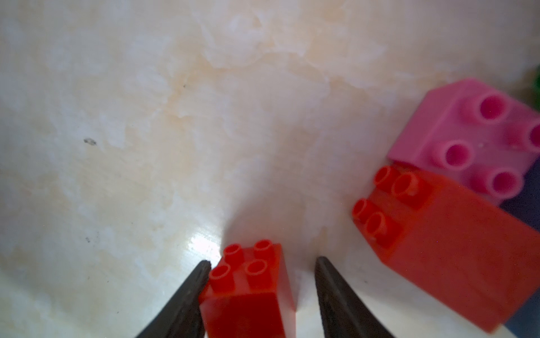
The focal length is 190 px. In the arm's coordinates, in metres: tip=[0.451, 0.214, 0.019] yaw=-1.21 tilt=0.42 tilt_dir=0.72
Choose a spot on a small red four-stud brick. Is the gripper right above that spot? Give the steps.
Small red four-stud brick: pixel (249, 289)
Spot straight below the gripper: (264, 270)
Error right in the image ≈ -0.002 m
Error up in the image ≈ 0.009 m (measured parallel to the ground, though from here the point appears below the landing spot)
Image right, in the arm's axes = (cos(yaw), sin(yaw)) = (cos(-1.21), sin(-1.21)) = (0.353, -0.936)
Image up, in the arm's axes = (-sin(yaw), cos(yaw)) = (0.936, 0.353)
Move = error right · image right + error up · image up = -0.002 · (0.353, -0.936) + 0.009 · (0.936, 0.353) = (0.008, 0.005) m
Goal = tip + move = (0.451, 0.214) + (0.008, 0.005) = (0.459, 0.219) m
Length of the move = √(0.008² + 0.005²) = 0.009 m
Lined up (within 0.02 m)? 0.009 < 0.02, so yes
